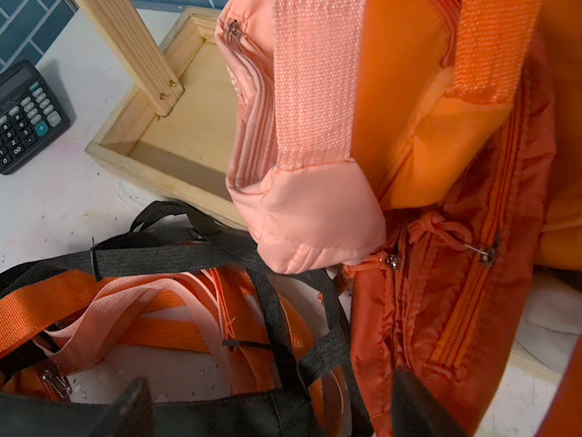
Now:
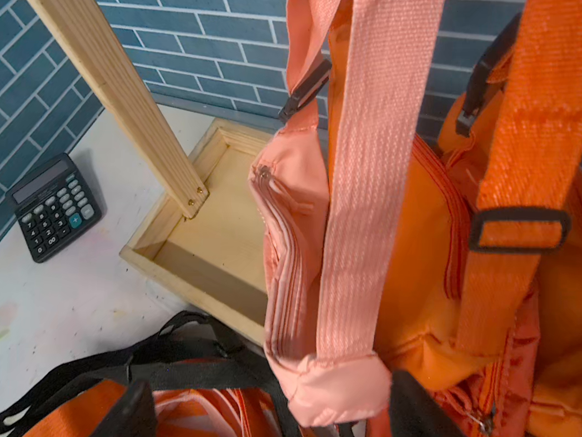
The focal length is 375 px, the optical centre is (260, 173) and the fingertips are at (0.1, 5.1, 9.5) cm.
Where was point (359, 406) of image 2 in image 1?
[339, 243]
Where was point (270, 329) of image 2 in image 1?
[235, 167]
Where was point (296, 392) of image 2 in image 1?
[264, 225]
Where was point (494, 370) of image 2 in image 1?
[500, 195]
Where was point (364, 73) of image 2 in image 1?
out of view
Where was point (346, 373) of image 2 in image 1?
[319, 186]
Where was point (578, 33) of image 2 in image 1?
out of view
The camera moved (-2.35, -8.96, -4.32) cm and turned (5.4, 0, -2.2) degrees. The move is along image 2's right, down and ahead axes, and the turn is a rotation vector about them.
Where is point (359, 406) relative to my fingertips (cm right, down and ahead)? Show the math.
In image 1: (339, 243)
Lens distortion: small, but non-square pixels can throw off triangulation
Estimated depth ≈ 23.3 cm
Right of the camera ≈ 6.1 cm
Down from the camera ≈ 13.5 cm
Offset = (right, down, depth) - fingertips = (6.1, 13.5, 23.3) - (0.1, 5.1, 9.5) = (6.0, 8.4, 13.8) cm
Would the fingertips close on that exact spot? no
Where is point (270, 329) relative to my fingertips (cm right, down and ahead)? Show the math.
In image 1: (235, 167)
Lens distortion: small, but non-square pixels can throw off triangulation
Estimated depth ≈ 27.6 cm
Right of the camera ≈ 0.7 cm
Down from the camera ≈ 10.7 cm
Offset = (right, down, depth) - fingertips = (0.7, 10.7, 27.6) - (0.1, 5.1, 9.5) = (0.6, 5.6, 18.1) cm
Would the fingertips close on that exact spot? no
